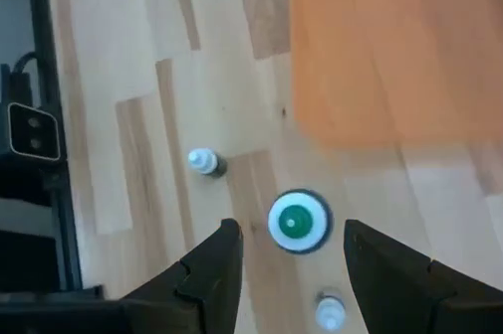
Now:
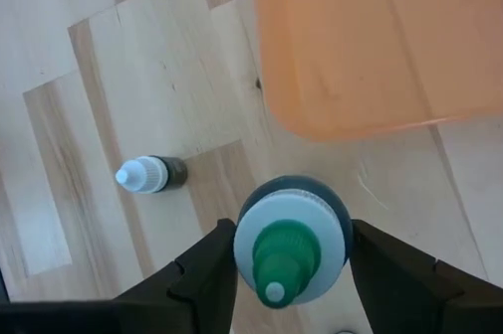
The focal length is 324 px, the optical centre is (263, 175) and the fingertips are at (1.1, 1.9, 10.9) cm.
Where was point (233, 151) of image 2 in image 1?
[262, 156]
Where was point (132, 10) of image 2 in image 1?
[202, 56]
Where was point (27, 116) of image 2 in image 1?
[115, 119]
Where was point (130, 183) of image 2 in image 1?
[197, 161]
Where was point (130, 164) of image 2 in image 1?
[197, 150]
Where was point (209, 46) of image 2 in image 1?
[252, 83]
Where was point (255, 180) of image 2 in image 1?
[275, 177]
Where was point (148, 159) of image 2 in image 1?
[208, 150]
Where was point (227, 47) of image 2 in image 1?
[264, 85]
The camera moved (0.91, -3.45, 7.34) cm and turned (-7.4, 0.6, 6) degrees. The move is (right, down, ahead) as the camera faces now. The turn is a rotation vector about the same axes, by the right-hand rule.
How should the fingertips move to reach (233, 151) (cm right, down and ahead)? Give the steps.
In image 1: (262, 156)
Lens distortion: small
With the camera's turn undone = (262, 156) rotated by (7.4, -0.6, -6) degrees = (254, 114)
Parallax in y = 114 − 151 = -37 px
Pixels from centre = 114 − 175 = -61 px
Depth = (focal length × move down − pixels from centre × move ahead) ÷ parallax = (324 × (-3.45) − (-61) × 7.34) ÷ (-37) = (-1117.8 − (-447.74)) ÷ (-37) = -670.06 ÷ (-37) = 18.1 cm
Right of the camera = (x − centre x) × depth ÷ focal length = (233 − 263) × 18.1 ÷ 324 = -1.7 cm
Down from the camera = (y − centre y) × depth ÷ focal length = (151 − 175) × 18.1 ÷ 324 = -1.3 cm
Offset = (right, down, depth) − fingertips = (-1.7, -1.3, 18.1) − (1.1, 1.9, 10.9) = (-2.8, -3.2, 7.2) cm
Between the fingers? no
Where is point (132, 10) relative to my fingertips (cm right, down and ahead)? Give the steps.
In image 1: (202, 56)
Lens distortion: small
With the camera's turn undone = (202, 56) rotated by (7.4, -0.6, -6) degrees = (180, 13)
Parallax in x = 180 − 132 = 48 px
Pixels from centre = 180 − 263 = -83 px
Depth = (focal length × move right − pixels from centre × move ahead) ÷ parallax = (324 × 0.91 − (-83) × 7.34) ÷ 48 = (294.84 − (-609.22)) ÷ 48 = 904.06 ÷ 48 = 18.8 cm
Right of the camera = (x − centre x) × depth ÷ focal length = (132 − 263) × 18.8 ÷ 324 = -7.6 cm
Down from the camera = (y − centre y) × depth ÷ focal length = (10 − 175) × 18.8 ÷ 324 = -9.6 cm
Offset = (right, down, depth) − fingertips = (-7.6, -9.6, 18.8) − (1.1, 1.9, 10.9) = (-8.7, -11.5, 7.9) cm
Between the fingers? no
